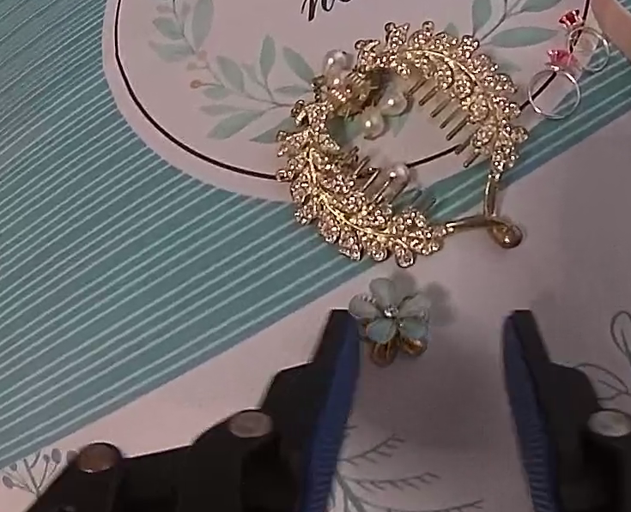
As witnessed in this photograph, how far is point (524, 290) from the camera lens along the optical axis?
14.0 centimetres

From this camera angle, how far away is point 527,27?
0.157m

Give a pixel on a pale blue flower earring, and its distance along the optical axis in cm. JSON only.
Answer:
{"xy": [391, 317], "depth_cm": 14.5}

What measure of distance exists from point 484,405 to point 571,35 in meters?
0.125

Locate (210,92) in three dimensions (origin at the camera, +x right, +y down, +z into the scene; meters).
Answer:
(-0.038, -0.055, 0.176)

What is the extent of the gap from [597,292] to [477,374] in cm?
4.2

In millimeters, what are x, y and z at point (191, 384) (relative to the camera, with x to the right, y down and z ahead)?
(-38, 39, 155)

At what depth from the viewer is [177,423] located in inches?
6.03

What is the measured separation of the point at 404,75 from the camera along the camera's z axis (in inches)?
5.89

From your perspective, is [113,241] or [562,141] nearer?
[562,141]

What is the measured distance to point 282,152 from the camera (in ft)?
0.522

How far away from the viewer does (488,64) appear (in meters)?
0.142

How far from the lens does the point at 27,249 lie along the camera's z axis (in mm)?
179

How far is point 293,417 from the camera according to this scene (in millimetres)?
89

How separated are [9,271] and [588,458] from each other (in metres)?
0.194

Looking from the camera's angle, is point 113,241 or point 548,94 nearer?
point 548,94

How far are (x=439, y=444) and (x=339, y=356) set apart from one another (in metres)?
0.051

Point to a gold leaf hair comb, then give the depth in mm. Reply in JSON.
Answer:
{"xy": [404, 147], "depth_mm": 156}

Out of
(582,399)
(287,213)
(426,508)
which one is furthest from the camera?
(287,213)
